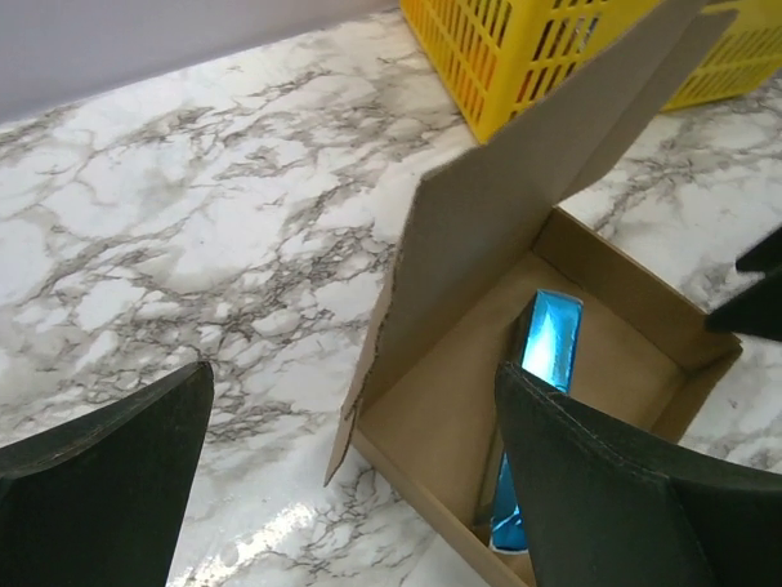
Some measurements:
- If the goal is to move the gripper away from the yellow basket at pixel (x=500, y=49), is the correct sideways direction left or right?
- Left
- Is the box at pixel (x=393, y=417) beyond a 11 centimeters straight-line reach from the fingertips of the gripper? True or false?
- True
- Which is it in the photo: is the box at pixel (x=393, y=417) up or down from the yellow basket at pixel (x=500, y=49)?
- Down
